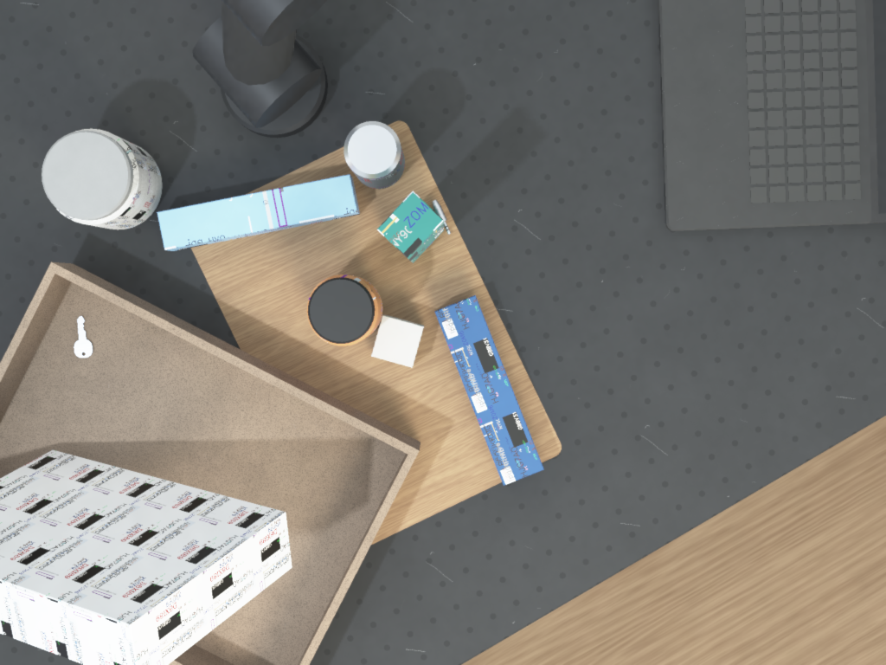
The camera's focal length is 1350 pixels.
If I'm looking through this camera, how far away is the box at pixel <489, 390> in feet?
It's about 4.4 feet away.
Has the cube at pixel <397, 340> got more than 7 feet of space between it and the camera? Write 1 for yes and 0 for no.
0
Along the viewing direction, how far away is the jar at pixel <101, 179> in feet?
Estimated at 4.1 feet.
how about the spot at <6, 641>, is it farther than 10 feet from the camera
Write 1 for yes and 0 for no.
0
